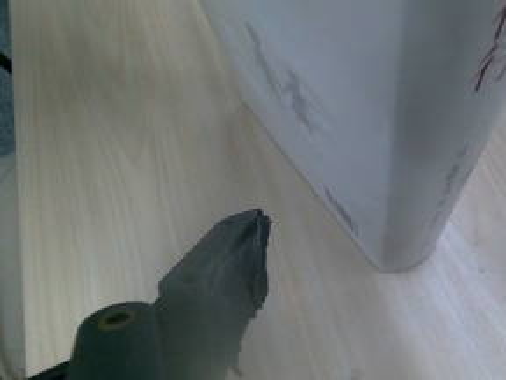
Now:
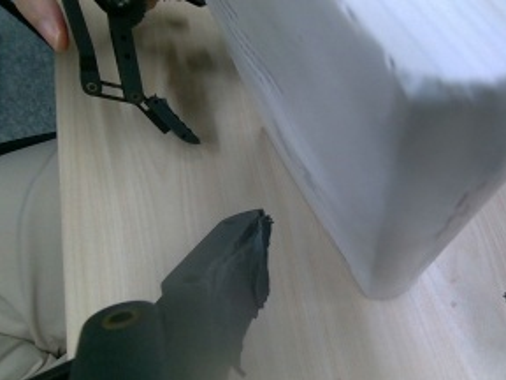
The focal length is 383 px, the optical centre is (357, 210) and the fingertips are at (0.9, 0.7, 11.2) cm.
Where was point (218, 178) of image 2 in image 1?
[198, 158]
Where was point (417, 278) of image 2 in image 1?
[435, 246]
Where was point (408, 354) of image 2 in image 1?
[436, 332]
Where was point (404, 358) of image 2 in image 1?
[432, 336]
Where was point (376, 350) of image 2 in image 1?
[398, 331]
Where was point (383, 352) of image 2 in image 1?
[407, 333]
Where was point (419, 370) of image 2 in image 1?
[451, 349]
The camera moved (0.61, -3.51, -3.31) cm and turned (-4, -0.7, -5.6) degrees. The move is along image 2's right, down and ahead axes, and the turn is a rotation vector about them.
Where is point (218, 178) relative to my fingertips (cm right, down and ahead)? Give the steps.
In image 1: (198, 158)
Lens distortion: small
Without the rotation = (198, 158) rotated by (4, 0.7, 5.6) degrees = (209, 116)
Shift in y = 116 - 178 = -62 px
Pixels from centre = 116 - 210 = -94 px
Depth = (focal length * move down - pixels from centre * move ahead) / shift = (383 * (-3.51) - (-94) * (-3.31)) / (-62) = (-1344.33 - 311.14) / (-62) = -1655.47 / (-62) = 26.7 cm
Right of the camera = (x - centre x) * depth / focal length = (218 - 357) * 26.7 / 383 = -9.7 cm
Down from the camera = (y - centre y) * depth / focal length = (178 - 210) * 26.7 / 383 = -2.2 cm
Offset = (right, down, depth) - fingertips = (-9.7, -2.2, 26.7) - (0.9, 0.7, 11.2) = (-10.6, -2.9, 15.5) cm
Between the fingers? no
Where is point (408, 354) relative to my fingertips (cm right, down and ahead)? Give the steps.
In image 1: (436, 332)
Lens distortion: small
Without the rotation = (436, 332) rotated by (4, 0.7, 5.6) degrees = (428, 311)
Shift in y = 311 - 354 = -43 px
Pixels from centre = 311 - 210 = 101 px
Depth = (focal length * move down - pixels from centre * move ahead) / shift = (383 * (-3.51) - 101 * (-3.31)) / (-43) = (-1344.33 - (-334.31)) / (-43) = -1010.02 / (-43) = 23.5 cm
Right of the camera = (x - centre x) * depth / focal length = (408 - 357) * 23.5 / 383 = 3.1 cm
Down from the camera = (y - centre y) * depth / focal length = (354 - 210) * 23.5 / 383 = 8.8 cm
Offset = (right, down, depth) - fingertips = (3.1, 8.8, 23.5) - (0.9, 0.7, 11.2) = (2.2, 8.1, 12.3) cm
Between the fingers? no
